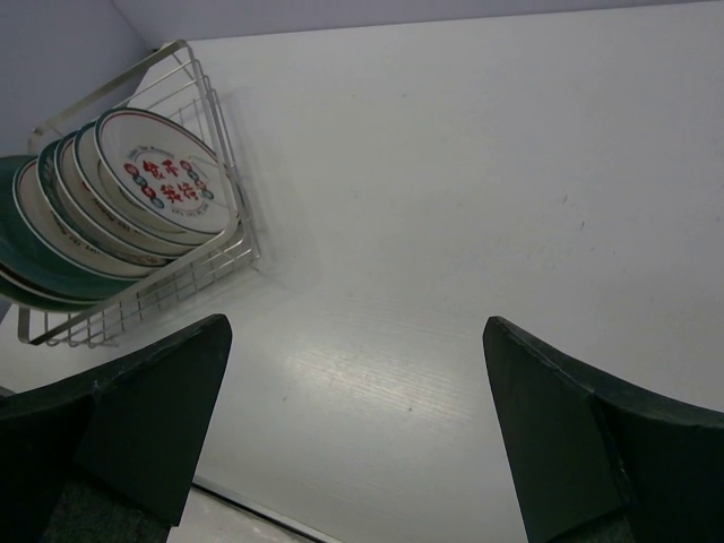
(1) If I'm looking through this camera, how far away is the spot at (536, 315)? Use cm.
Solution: 44.9 centimetres from the camera.
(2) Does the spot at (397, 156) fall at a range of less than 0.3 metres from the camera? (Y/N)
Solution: N
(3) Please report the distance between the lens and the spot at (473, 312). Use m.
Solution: The depth is 0.471 metres.
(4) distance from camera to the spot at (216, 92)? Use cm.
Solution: About 77.5 centimetres.
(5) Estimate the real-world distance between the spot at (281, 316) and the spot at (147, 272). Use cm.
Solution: 16.7 centimetres or so.
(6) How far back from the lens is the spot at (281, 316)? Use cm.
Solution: The camera is 54.6 centimetres from the spot at (281, 316).
